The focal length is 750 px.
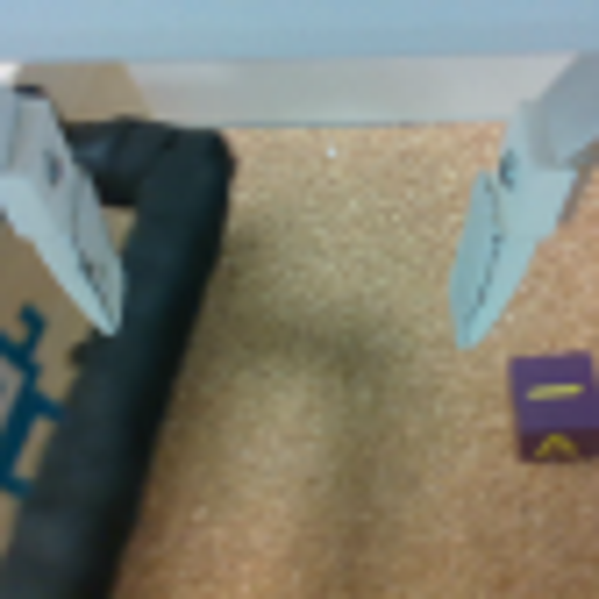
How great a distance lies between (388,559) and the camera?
330mm

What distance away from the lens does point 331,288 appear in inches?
16.20

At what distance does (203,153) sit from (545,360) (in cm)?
17.1

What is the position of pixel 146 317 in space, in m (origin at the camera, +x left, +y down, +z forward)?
(0.048, 0.005, 0.224)

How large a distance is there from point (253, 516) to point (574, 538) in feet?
0.466

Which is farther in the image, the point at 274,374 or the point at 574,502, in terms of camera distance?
the point at 274,374

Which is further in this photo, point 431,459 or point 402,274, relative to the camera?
point 402,274

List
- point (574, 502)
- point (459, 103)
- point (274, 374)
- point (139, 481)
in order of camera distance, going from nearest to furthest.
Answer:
point (139, 481) → point (574, 502) → point (274, 374) → point (459, 103)

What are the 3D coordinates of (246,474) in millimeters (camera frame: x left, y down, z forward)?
(30, 85, 366)

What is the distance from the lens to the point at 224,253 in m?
0.442

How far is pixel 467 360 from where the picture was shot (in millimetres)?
370

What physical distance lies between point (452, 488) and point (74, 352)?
0.620 ft

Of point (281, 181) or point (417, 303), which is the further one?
point (281, 181)

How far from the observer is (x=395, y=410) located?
1.199 ft

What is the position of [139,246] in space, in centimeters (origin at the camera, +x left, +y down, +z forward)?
(5.3, -1.7, 23.7)

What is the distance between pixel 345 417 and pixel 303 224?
0.126 meters

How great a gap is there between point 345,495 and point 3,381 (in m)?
0.160

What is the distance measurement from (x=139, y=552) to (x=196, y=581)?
0.033 metres

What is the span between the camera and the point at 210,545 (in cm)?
35.2

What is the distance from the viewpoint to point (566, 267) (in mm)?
385

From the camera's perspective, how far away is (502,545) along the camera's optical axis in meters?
0.323

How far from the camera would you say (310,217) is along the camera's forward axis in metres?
0.441

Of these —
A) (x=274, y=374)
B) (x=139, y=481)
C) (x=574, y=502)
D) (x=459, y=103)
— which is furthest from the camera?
(x=459, y=103)
